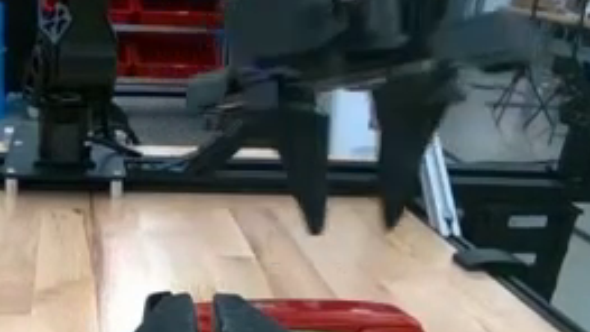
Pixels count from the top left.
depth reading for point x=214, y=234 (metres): 0.66
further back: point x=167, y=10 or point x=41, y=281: point x=167, y=10
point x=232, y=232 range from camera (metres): 0.67
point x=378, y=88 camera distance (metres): 0.38
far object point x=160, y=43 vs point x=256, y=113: point x=160, y=43
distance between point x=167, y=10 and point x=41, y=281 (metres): 3.75
